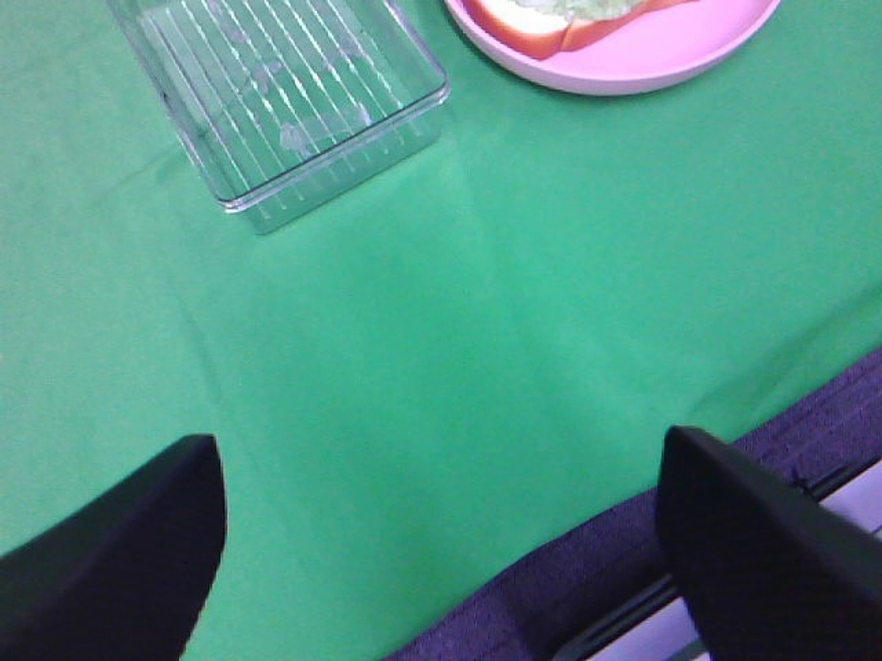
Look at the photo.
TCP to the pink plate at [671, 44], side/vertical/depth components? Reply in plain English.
14.4 cm to the right, 7.0 cm up and 33.2 cm forward from the fingertips.
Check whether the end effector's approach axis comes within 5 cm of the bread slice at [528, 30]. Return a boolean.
False
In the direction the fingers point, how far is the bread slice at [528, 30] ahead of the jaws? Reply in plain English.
31.8 cm along the approach axis.
